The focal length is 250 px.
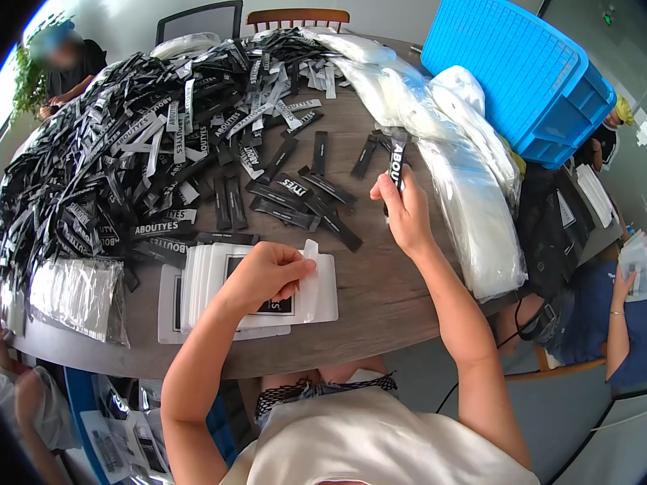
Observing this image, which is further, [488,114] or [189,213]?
[488,114]

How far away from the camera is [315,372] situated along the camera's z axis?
1.611 feet

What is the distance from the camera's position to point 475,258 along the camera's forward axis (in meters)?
0.307

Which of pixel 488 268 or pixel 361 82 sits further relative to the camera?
pixel 361 82

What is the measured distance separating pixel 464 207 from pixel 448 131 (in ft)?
0.530

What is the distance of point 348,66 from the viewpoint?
1.748 feet

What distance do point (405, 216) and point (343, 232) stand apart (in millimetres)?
121

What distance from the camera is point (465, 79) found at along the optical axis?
472 mm

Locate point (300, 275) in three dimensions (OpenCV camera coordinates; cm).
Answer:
(-2.9, 4.0, 30.2)

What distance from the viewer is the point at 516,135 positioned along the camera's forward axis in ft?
1.432

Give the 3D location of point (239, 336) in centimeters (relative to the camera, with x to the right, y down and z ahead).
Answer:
(-11.6, 12.7, 30.8)

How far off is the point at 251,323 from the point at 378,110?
1.649ft

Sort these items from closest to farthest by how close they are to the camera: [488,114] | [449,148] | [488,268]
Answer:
[488,268] < [449,148] < [488,114]

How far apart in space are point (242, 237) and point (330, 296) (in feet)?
0.524

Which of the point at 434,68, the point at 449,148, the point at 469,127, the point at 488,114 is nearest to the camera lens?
the point at 449,148

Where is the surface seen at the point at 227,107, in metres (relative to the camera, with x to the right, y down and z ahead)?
(-0.227, -0.306, 0.479)

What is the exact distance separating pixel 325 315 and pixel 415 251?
0.482 feet

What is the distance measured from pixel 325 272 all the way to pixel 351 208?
12.1cm

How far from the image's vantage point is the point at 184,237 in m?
0.358

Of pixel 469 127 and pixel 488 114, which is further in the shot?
pixel 488 114

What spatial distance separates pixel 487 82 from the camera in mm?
470

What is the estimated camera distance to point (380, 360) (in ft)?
1.713

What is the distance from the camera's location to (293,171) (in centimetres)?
42.9
